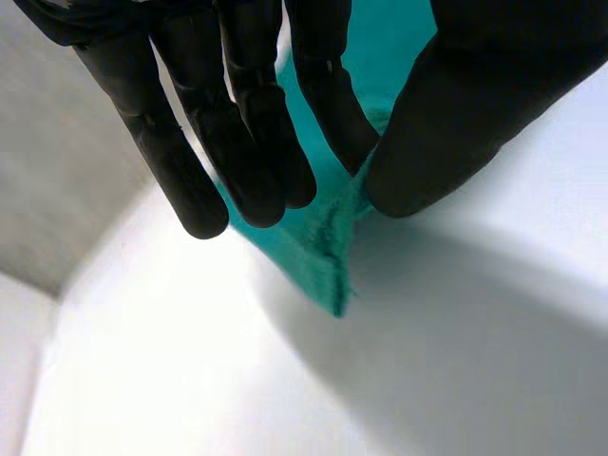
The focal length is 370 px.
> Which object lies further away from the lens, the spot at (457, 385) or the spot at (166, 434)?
The spot at (166, 434).
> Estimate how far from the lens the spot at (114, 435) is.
243 millimeters.
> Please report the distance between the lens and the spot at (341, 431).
150 millimeters.
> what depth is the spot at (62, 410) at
318 millimeters.
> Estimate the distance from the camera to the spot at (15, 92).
524 millimeters.
